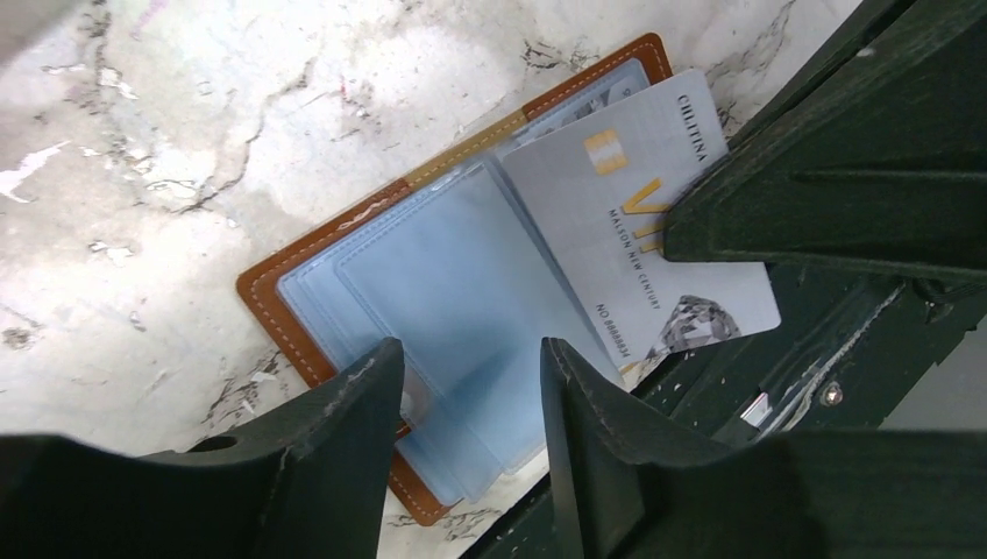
Q1. Horizontally in the frame, is the card holder at (343, 290) to the right or left of the hand?
[1] right
[2] left
A1. [2]

Q2. Direction in the image for moving the card holder at (343, 290) to the silvery credit card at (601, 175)? Select up or down.
[1] down
[2] up
A2. [2]

Q3. To put the card holder at (343, 290) where the silvery credit card is, should it go right or left in the photo?
[1] left
[2] right
A3. [2]

